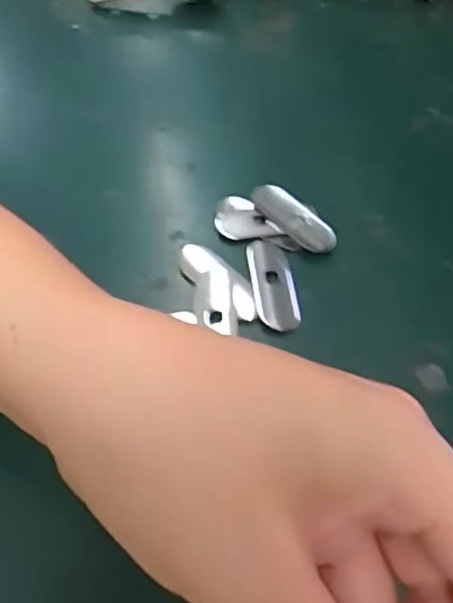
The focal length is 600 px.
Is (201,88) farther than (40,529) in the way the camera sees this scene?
Yes

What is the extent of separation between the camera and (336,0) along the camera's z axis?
0.43 metres

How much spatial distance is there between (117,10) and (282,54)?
0.12m

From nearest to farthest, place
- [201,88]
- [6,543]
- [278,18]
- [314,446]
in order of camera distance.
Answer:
1. [314,446]
2. [6,543]
3. [278,18]
4. [201,88]

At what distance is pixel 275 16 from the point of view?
0.41m

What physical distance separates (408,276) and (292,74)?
8.23 inches

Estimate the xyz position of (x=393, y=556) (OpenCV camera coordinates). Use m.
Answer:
(0.040, 0.061, 0.146)

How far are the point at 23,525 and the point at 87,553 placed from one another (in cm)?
3.5

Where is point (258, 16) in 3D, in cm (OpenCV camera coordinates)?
(2.1, -19.4, 41.8)

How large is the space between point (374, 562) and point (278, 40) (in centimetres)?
36.7

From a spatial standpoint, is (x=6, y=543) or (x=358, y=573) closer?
(x=358, y=573)

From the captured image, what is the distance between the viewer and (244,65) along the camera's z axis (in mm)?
442

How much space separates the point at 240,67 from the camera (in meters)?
0.44

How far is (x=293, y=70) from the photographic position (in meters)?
0.44

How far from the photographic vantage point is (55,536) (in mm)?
294

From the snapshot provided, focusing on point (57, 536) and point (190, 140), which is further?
point (190, 140)

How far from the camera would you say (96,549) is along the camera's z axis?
29.6cm

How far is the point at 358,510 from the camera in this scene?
12.2cm

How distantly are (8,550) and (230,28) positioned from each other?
0.36m

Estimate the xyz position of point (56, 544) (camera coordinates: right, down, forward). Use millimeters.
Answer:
(-85, 121, 293)

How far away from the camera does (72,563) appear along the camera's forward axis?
0.29 meters

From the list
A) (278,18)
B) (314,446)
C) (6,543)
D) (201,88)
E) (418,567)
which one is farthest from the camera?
(201,88)
